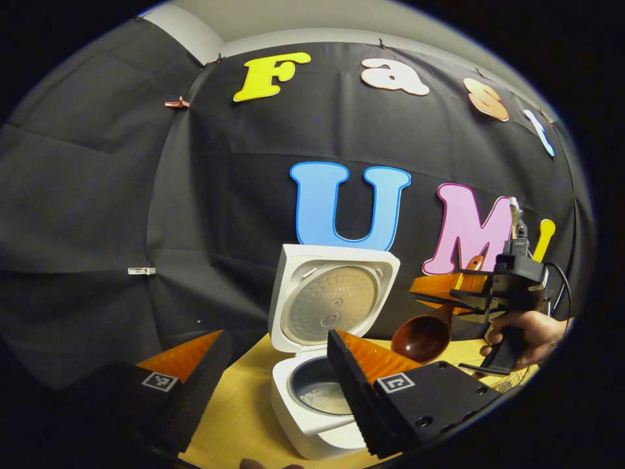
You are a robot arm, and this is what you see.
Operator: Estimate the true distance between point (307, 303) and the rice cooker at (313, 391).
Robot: 10.1 inches.
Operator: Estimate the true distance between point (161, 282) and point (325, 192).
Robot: 25.2 inches.
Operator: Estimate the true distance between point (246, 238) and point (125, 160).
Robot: 20.2 inches.
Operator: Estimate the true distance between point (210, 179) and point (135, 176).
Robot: 10.5 inches.
